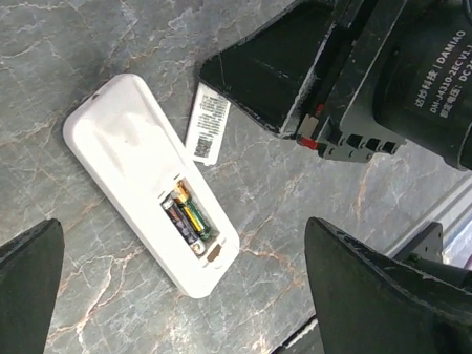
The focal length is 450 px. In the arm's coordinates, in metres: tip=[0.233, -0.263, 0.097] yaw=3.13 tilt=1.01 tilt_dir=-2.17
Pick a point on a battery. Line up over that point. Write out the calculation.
Battery: at (173, 211)
Where the gripper would land: (60, 200)
Error right in the image ≈ 0.055 m
Error up in the image ≈ -0.009 m
Image right, in the arm's axes = (cos(yaw), sin(yaw)) = (cos(3.13), sin(3.13)) = (-1.000, 0.012)
Image up, in the arm's axes = (-sin(yaw), cos(yaw)) = (-0.012, -1.000)
Move = error right * image right + error up * image up = 0.055 * (-1.000, 0.012) + (-0.009) * (-0.012, -1.000) = (-0.055, 0.010) m
Target = tip + move = (0.233, -0.263) + (-0.055, 0.010) = (0.178, -0.253) m
Length of the move = sqrt((-0.055)^2 + 0.010^2) = 0.056 m
Already lined up (within 0.02 m)? 0.056 >= 0.02, so no
